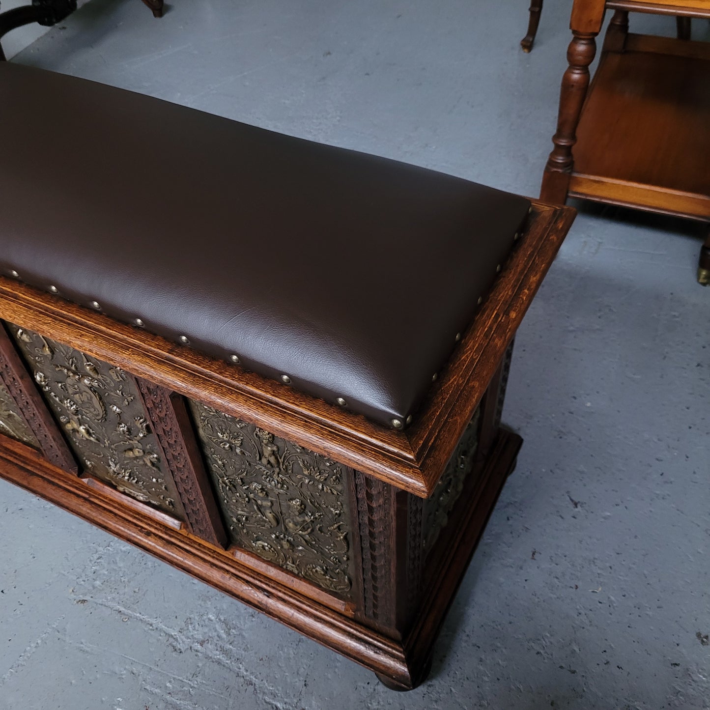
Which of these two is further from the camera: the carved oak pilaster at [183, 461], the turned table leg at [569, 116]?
the turned table leg
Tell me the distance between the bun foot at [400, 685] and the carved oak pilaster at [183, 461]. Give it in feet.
1.5 feet
